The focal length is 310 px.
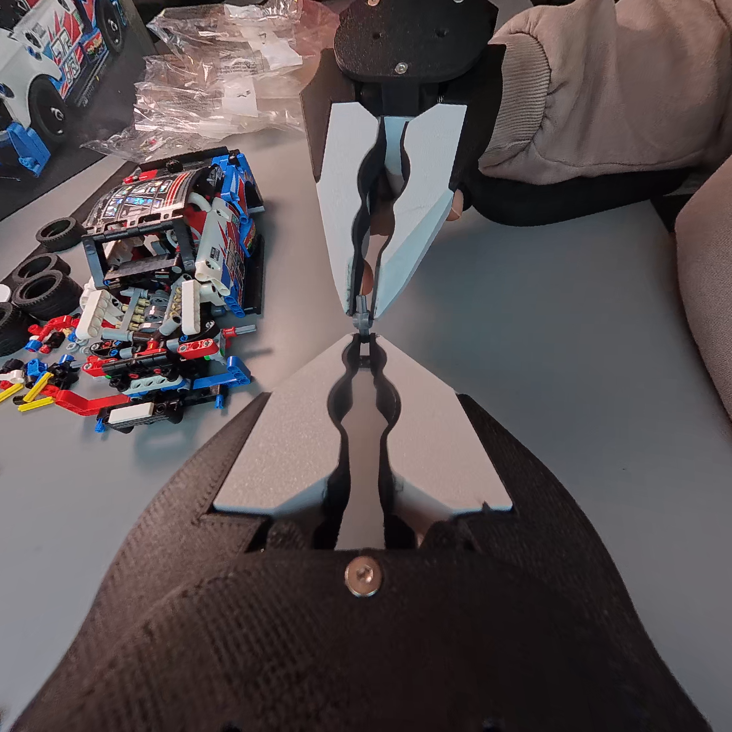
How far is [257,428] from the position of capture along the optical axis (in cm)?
8.3

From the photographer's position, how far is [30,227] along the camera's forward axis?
14.63 inches

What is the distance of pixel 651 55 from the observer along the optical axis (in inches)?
8.28

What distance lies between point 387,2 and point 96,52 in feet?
1.713

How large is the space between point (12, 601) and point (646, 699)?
0.258 metres

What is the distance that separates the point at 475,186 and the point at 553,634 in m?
0.319

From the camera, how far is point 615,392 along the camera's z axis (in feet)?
0.578

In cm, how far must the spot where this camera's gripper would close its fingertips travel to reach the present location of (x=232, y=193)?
20.9

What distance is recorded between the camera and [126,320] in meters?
0.207

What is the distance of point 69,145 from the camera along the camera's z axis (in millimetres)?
421

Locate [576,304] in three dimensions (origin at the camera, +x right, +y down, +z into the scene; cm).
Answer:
(14.6, -4.3, 21.2)

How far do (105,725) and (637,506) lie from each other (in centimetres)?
19.5

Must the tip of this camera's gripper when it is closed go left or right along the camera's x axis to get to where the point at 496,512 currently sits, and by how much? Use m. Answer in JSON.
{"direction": "right", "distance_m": 0.027}

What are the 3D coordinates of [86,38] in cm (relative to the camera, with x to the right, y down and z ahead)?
(-36.6, -42.9, 40.2)

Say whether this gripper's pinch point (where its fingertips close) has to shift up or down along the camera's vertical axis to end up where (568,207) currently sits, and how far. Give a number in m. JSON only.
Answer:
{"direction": "up", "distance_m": 0.116}

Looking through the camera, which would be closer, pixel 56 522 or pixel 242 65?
pixel 56 522

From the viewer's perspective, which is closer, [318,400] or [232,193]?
[318,400]

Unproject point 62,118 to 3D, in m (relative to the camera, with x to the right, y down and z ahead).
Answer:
(-0.401, -0.328, 0.406)

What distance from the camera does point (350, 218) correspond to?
0.141 m

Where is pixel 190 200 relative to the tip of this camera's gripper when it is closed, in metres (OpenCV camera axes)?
(-0.134, -0.112, 0.081)

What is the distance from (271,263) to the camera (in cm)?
27.8

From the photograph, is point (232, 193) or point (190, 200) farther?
point (232, 193)

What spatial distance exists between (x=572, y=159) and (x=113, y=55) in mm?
613

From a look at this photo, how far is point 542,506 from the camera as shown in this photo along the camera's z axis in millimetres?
65

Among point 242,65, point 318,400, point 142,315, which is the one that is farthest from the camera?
point 242,65

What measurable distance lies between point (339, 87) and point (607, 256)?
21.8 cm

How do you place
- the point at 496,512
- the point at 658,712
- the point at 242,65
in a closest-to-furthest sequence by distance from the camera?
1. the point at 658,712
2. the point at 496,512
3. the point at 242,65
